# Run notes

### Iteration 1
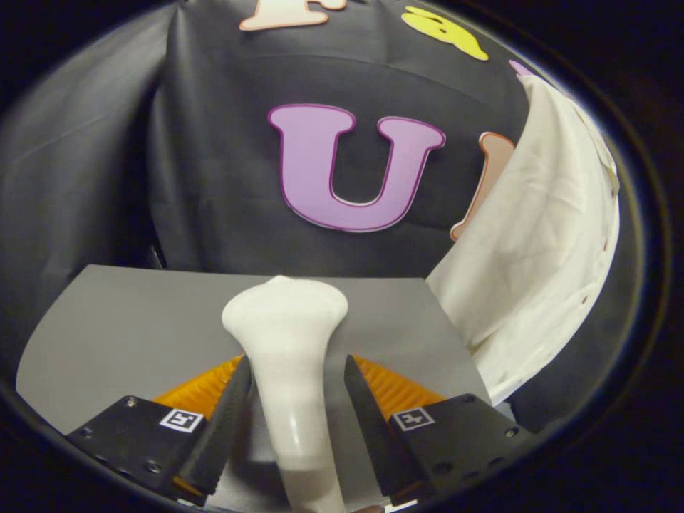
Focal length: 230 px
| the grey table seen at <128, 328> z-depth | 13.4 cm. |
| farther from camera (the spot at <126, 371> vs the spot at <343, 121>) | The spot at <343, 121>. |
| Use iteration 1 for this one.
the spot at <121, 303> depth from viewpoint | 15.5 cm. |

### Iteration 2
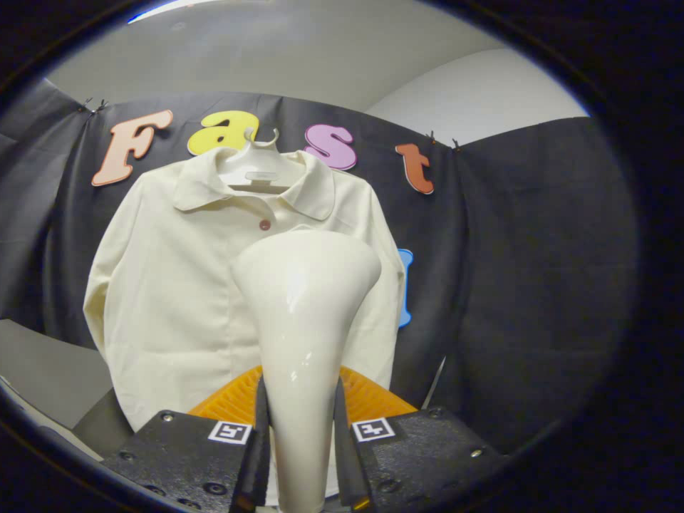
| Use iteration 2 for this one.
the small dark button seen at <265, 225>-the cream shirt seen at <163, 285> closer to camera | The cream shirt. |
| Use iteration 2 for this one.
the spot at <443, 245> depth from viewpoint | 86.3 cm. |
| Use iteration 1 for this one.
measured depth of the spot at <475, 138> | 37.3 cm. |
